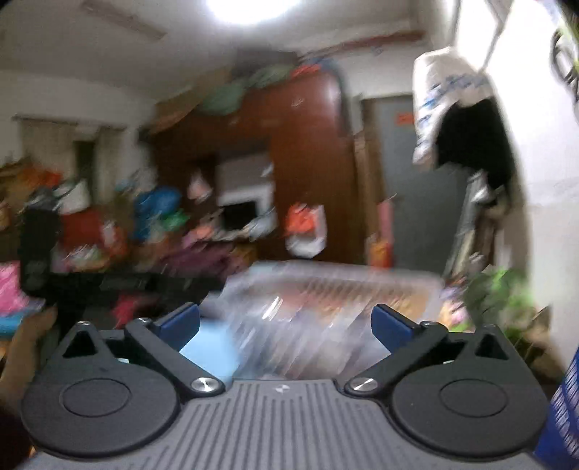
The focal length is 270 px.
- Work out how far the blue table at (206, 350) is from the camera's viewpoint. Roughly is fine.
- 0.4 m
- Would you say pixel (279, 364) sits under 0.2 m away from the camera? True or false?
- False
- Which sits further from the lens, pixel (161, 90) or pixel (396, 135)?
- Pixel (161, 90)
